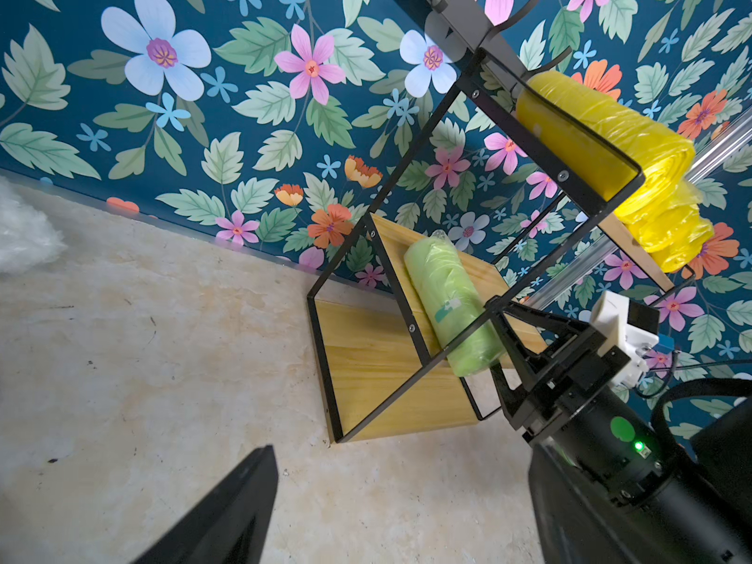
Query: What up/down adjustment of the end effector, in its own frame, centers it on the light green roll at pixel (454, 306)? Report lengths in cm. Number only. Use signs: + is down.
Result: 6.2
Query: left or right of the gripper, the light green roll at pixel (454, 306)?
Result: right
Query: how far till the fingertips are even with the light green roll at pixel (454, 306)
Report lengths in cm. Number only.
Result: 19.1
